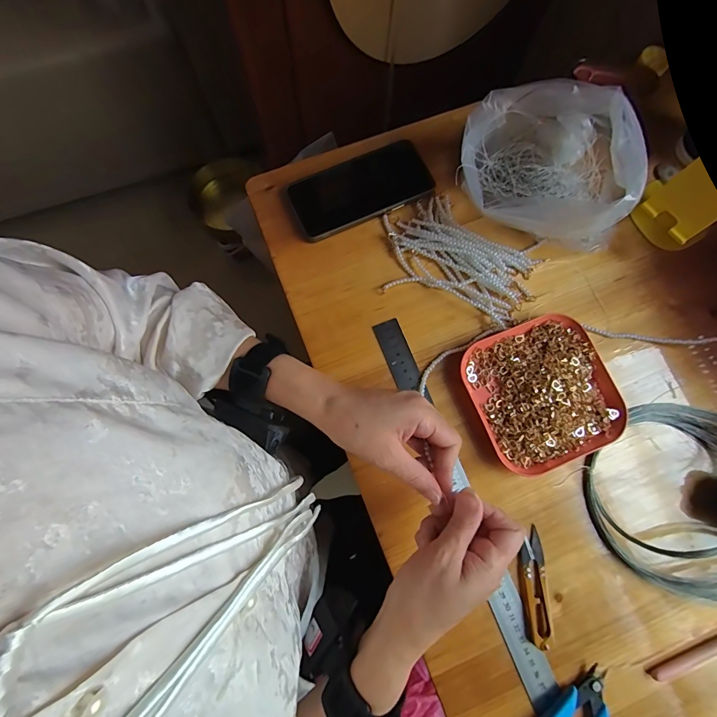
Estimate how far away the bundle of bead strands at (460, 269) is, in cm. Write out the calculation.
Opposite edges: (382, 216), (537, 264)
Physical size ≈ 18.1 cm
Size in pixels = √((537 - 382)² + (264 - 216)²) = 162 px
Focal length ≈ 370 px
Distance from the camera = focal length × physical size / size in pixels = 370 × 18.1 / 162 = 41.3 cm
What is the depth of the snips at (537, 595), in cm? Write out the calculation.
Opposite edges: (531, 525), (545, 651)
Physical size ≈ 11.9 cm
Size in pixels = √((545 - 531)² + (651 - 525)²) = 127 px
Distance from the camera = focal length × physical size / size in pixels = 370 × 11.9 / 127 = 34.7 cm
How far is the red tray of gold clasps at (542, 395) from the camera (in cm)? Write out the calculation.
Opposite edges: (511, 327), (574, 459)
Physical size ≈ 15.2 cm
Size in pixels = √((574 - 511)² + (459 - 327)²) = 146 px
Distance from the camera = focal length × physical size / size in pixels = 370 × 15.2 / 146 = 38.5 cm
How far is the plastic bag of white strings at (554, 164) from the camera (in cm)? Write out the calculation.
Opposite edges: (460, 162), (648, 162)
Physical size ≈ 19.4 cm
Size in pixels = 648 - 460 = 188 px
Distance from the camera = focal length × physical size / size in pixels = 370 × 19.4 / 188 = 38.2 cm
